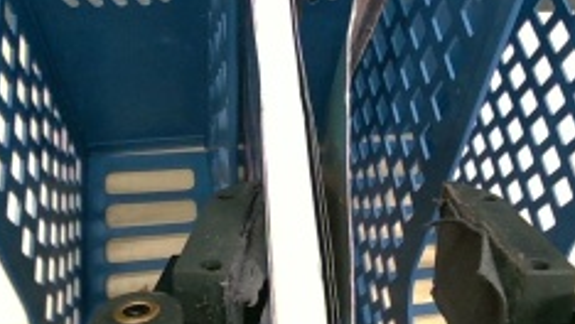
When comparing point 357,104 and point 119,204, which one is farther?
point 119,204

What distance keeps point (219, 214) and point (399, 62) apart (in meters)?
0.175

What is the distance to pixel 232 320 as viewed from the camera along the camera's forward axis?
7.6 cm

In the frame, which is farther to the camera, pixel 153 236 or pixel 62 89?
pixel 153 236

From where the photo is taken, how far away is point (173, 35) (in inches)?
11.30

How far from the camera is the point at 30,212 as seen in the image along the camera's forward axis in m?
0.228

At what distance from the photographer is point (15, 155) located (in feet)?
0.718

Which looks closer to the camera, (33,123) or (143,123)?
(33,123)

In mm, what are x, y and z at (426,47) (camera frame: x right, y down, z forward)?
(57, -46, 219)

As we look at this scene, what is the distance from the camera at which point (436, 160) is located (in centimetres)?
21.4

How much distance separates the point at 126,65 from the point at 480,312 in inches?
10.17

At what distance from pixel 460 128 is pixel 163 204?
227 millimetres

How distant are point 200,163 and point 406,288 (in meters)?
0.184

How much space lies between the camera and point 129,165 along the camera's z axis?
37.2 centimetres

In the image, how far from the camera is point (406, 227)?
9.74 inches

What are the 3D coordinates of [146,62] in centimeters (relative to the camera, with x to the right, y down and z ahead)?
(-7.8, -5.4, 30.3)

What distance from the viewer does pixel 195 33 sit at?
289 millimetres

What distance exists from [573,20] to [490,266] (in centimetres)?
21.1

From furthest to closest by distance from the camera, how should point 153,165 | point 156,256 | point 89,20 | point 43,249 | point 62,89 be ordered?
point 153,165, point 156,256, point 62,89, point 89,20, point 43,249

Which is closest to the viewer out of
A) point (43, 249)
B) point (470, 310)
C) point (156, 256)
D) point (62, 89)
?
point (470, 310)

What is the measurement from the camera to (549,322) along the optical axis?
0.076 meters

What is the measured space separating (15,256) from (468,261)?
0.583 feet

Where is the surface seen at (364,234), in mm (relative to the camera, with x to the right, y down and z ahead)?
(45, 43, 309)
